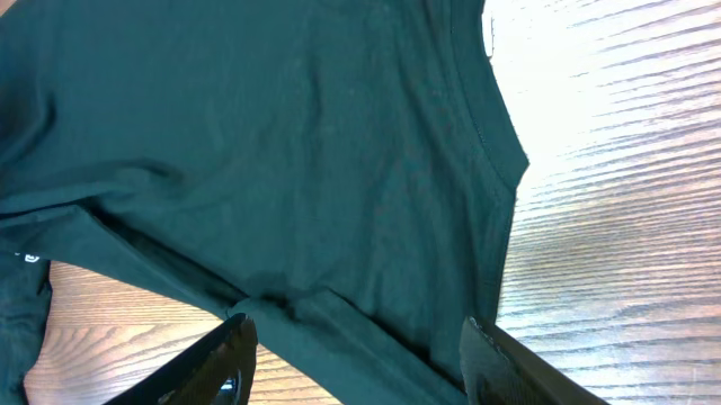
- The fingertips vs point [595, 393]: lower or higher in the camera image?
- higher
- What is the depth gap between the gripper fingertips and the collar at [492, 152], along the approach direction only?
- around 146 mm
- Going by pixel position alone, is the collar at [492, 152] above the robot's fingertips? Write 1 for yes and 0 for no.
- 1
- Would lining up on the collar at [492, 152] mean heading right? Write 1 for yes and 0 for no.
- 1
